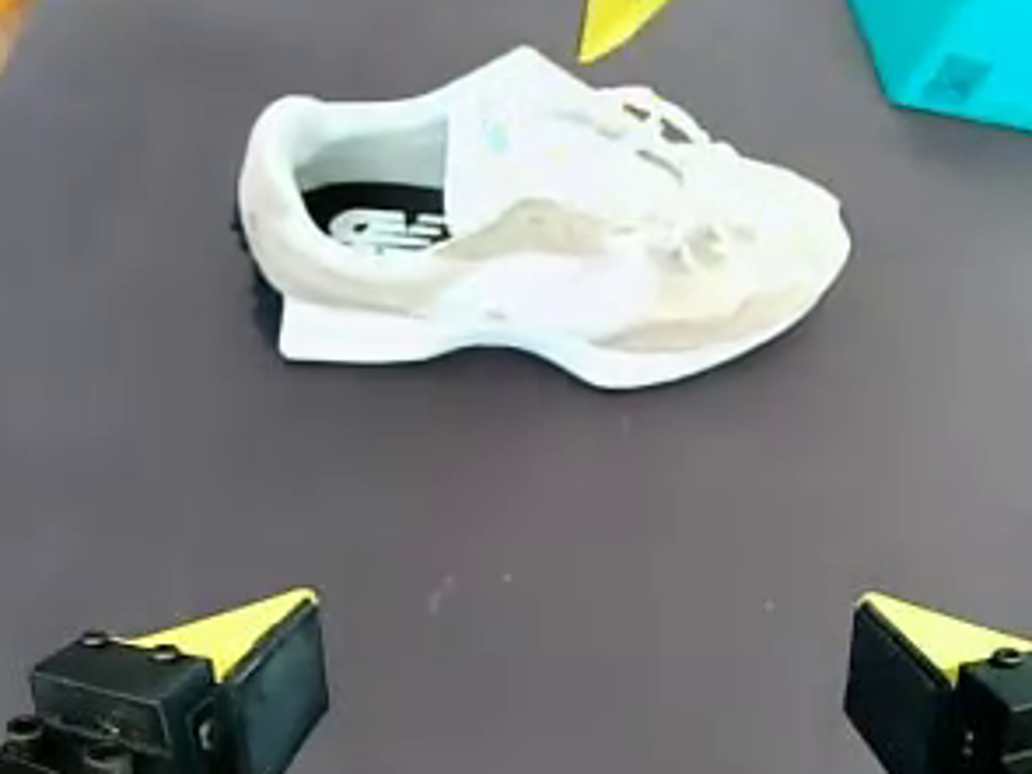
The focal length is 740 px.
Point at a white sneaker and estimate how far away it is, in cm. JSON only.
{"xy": [550, 215], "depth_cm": 26.5}
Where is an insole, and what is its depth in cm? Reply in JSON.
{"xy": [372, 215], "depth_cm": 32.6}
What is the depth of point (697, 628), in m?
0.315
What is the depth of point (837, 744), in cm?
29.9
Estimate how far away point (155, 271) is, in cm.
34.3
